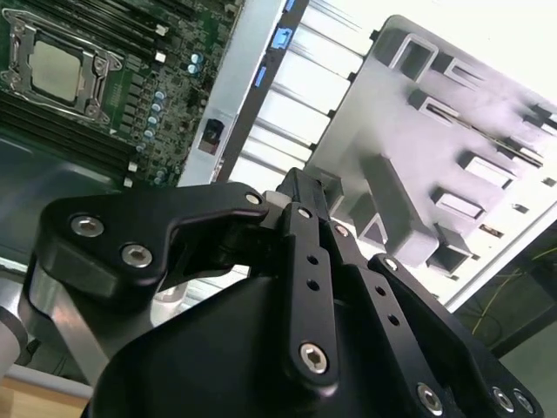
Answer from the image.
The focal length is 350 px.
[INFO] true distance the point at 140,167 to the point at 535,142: 40.6 cm
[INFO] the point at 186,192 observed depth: 10.2 cm
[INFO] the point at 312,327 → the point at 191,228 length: 4.3 cm
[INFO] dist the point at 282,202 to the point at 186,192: 4.4 cm
